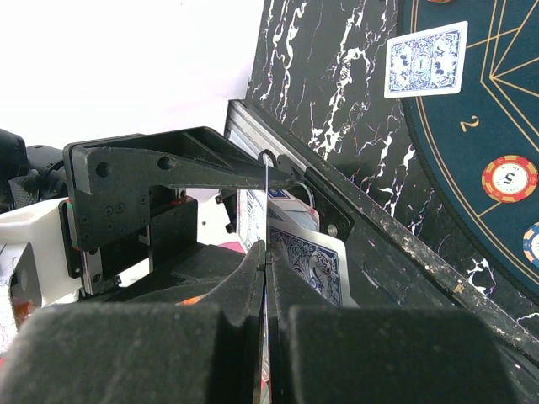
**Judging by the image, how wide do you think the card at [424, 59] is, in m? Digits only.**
0.086

